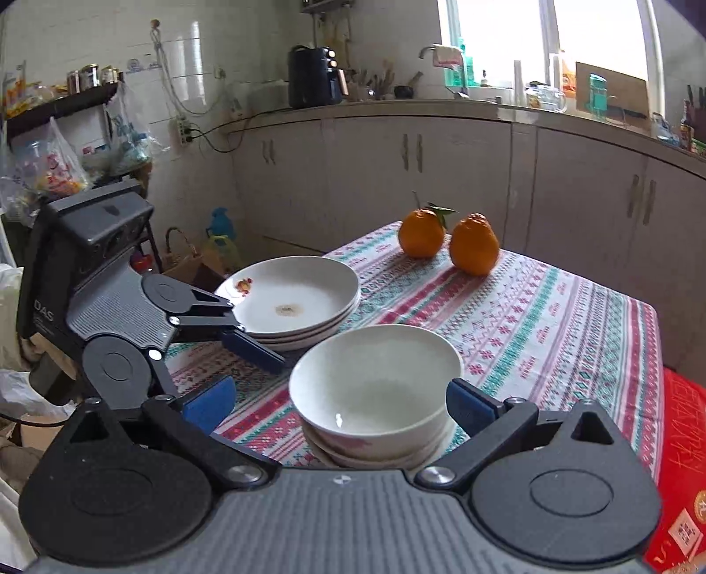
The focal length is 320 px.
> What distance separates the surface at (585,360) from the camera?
30.5 cm
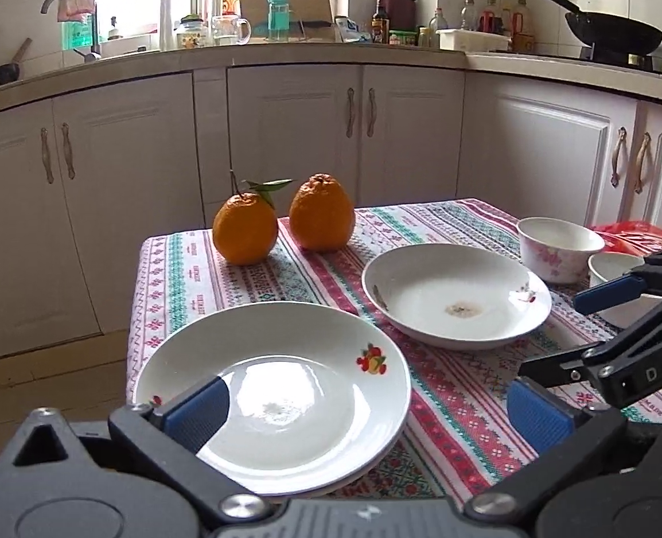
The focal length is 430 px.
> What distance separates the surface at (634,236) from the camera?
61.7 cm
